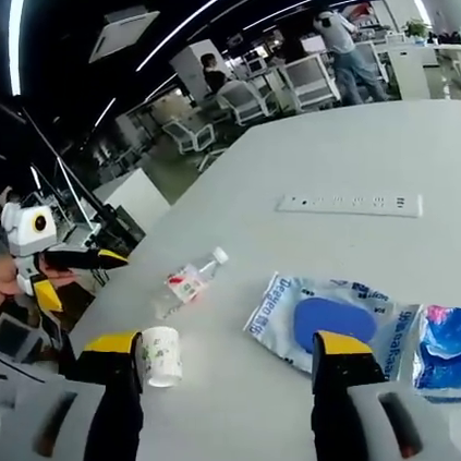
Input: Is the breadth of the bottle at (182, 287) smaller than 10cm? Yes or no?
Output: Yes
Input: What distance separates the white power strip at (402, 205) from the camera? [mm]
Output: Close to 305mm.
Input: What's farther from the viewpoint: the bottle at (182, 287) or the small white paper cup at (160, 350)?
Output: The bottle is the more distant one.
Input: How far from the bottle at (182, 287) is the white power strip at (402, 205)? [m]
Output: Close to 0.411m.
